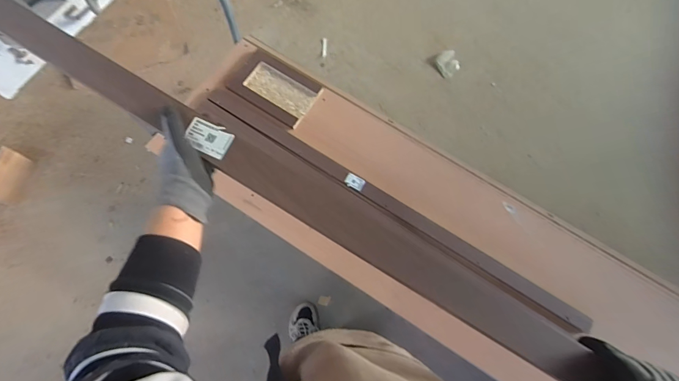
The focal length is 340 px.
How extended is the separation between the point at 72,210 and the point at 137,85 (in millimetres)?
1162

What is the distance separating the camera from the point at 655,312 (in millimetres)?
1151

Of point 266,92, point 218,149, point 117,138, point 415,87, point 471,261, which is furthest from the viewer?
point 415,87

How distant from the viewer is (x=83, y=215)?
130.3 cm

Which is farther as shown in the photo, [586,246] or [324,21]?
[324,21]

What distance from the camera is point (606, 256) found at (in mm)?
1149

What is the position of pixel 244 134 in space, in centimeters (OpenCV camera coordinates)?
(-34.0, -19.8, 120.5)

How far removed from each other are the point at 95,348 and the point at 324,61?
5.087 feet

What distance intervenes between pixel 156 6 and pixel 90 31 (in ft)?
1.030

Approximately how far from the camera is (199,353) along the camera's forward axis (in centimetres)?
117.9

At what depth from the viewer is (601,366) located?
0.397m

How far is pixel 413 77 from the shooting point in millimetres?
1592

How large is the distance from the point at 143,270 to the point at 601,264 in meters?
1.345

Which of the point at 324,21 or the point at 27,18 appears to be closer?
the point at 27,18

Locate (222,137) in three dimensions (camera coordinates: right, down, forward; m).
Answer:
(-0.155, -0.070, 0.446)

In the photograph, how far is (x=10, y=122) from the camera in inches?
54.97

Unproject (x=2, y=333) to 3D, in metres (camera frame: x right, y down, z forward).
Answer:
(-1.236, 0.524, 1.179)

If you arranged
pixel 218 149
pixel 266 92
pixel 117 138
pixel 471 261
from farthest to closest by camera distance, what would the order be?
1. pixel 117 138
2. pixel 266 92
3. pixel 471 261
4. pixel 218 149

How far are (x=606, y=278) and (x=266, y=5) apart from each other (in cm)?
178.0

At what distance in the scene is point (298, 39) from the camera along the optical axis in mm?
1607

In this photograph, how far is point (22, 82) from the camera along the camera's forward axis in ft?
4.110

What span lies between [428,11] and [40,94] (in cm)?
181.6
